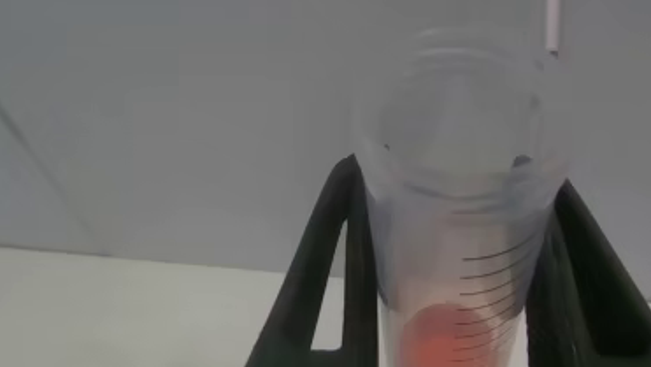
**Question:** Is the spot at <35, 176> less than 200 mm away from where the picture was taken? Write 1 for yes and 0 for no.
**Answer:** 0

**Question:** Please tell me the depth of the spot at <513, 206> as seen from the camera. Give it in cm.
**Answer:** 8.9

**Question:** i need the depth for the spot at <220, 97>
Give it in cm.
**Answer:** 38.4

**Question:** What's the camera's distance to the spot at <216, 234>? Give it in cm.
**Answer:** 49.0

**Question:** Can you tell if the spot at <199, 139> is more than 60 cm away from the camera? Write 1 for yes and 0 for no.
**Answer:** 0

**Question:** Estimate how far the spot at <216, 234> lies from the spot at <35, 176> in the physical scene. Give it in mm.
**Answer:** 158

